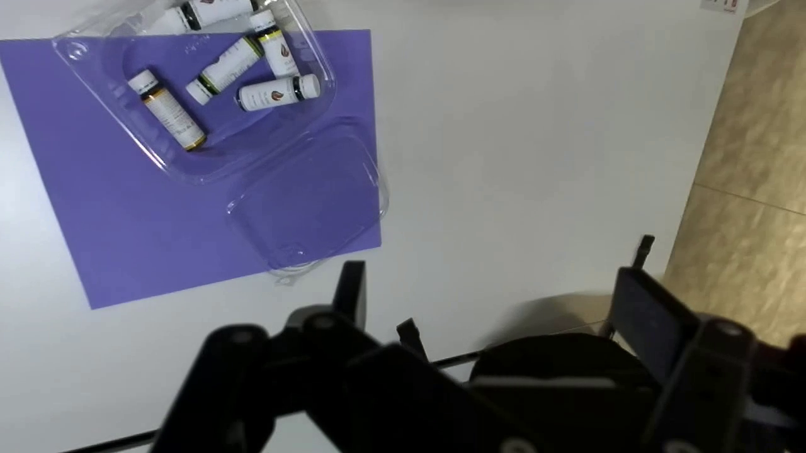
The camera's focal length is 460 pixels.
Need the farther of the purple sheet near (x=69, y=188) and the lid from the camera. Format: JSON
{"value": "lid"}
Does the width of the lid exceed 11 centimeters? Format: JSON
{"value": true}
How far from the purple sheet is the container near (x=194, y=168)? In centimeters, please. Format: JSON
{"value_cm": 11.0}
